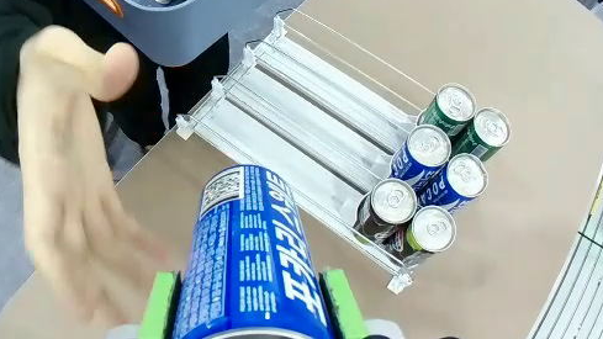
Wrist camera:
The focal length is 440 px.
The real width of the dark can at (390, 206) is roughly 0.049 meters.
